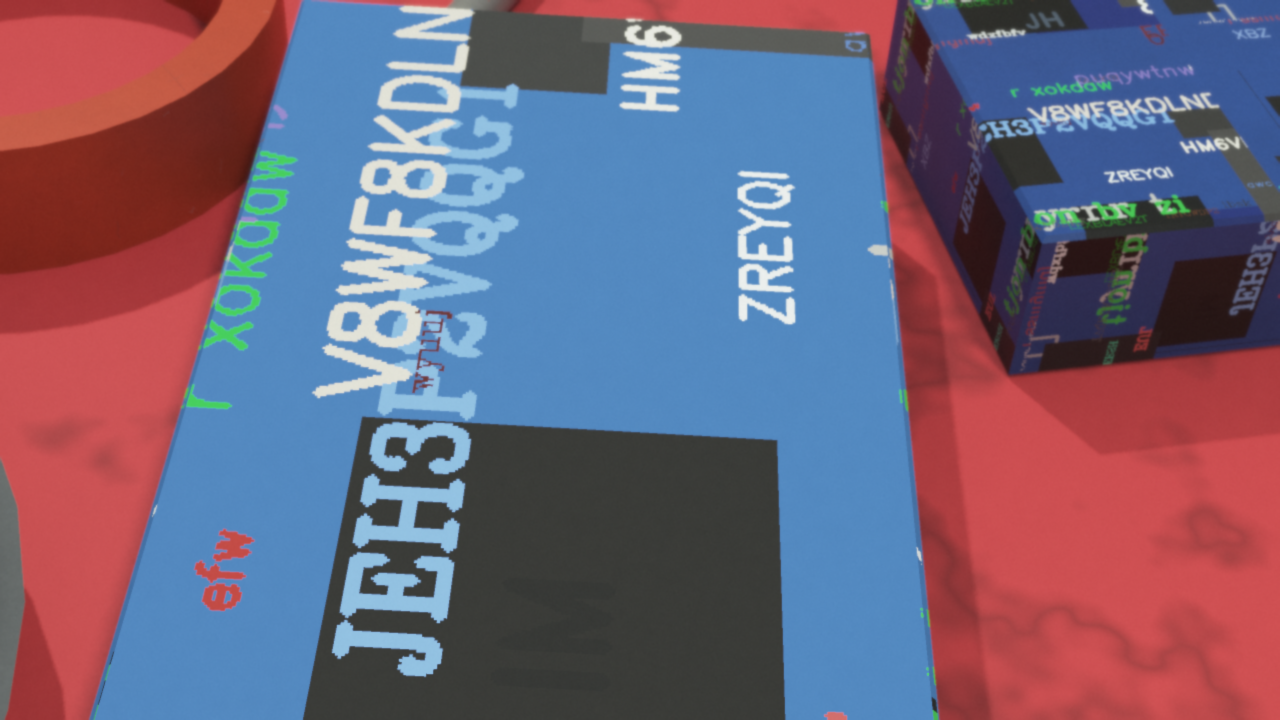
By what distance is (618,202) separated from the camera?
262mm

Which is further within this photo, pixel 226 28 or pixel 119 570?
pixel 226 28

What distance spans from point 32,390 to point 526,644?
11.0 cm

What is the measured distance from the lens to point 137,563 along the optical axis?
21.2cm

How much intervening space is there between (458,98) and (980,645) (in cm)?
10.9

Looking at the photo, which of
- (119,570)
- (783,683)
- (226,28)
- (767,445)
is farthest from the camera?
(226,28)

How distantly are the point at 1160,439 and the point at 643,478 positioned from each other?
9.7cm

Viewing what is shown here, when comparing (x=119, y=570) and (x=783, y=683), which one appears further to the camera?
(x=119, y=570)

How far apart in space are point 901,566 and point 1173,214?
9.0 centimetres

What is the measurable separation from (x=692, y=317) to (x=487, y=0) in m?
0.123

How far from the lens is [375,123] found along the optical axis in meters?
0.272

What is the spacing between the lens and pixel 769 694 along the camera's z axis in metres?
0.202

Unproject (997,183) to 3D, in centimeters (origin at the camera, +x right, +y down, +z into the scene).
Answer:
(5.5, -2.7, 28.7)

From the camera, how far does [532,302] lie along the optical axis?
24.6cm

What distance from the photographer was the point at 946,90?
30.4 centimetres

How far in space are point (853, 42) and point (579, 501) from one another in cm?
10.6

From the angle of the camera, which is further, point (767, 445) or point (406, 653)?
point (767, 445)

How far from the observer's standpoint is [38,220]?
29.2 centimetres

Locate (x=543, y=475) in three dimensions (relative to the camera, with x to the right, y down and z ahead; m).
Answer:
(-0.012, 0.014, 0.224)

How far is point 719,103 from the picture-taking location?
280 millimetres

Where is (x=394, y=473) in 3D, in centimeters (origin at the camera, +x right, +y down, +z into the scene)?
(-2.9, 1.3, 22.3)

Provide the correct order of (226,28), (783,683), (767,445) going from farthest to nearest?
(226,28) → (767,445) → (783,683)

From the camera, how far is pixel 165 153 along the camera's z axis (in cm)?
29.7
